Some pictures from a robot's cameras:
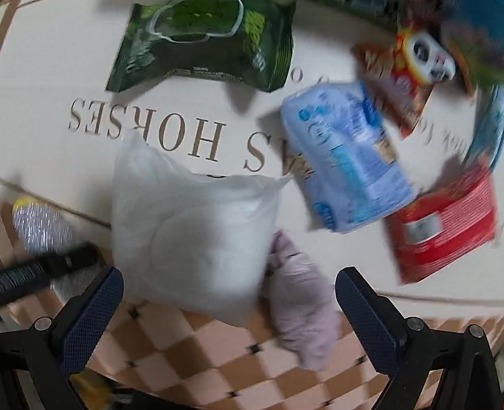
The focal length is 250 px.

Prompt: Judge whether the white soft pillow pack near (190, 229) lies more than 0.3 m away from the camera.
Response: No.

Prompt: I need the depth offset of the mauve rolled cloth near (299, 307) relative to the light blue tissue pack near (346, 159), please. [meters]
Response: About 0.044 m.

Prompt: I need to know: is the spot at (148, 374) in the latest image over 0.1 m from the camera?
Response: Yes.

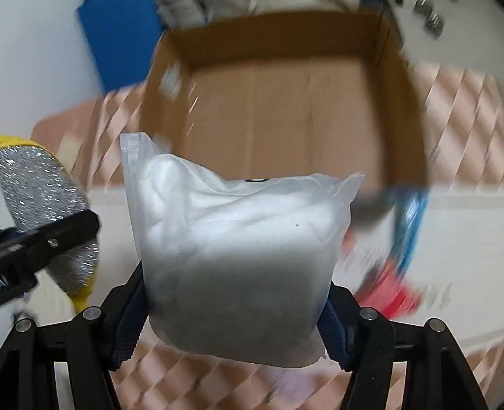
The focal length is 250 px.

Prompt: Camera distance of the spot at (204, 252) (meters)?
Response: About 0.090 m.

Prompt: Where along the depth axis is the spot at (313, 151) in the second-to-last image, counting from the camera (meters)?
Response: About 0.136 m.

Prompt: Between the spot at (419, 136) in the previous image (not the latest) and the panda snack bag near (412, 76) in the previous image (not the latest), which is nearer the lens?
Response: The panda snack bag near (412, 76) in the previous image (not the latest).

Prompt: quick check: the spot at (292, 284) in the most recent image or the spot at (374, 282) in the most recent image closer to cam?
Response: The spot at (292, 284) in the most recent image.

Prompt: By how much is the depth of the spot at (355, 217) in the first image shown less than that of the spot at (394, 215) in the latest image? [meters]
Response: 0.180 m.

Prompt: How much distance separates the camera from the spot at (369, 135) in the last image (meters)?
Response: About 0.341 m.

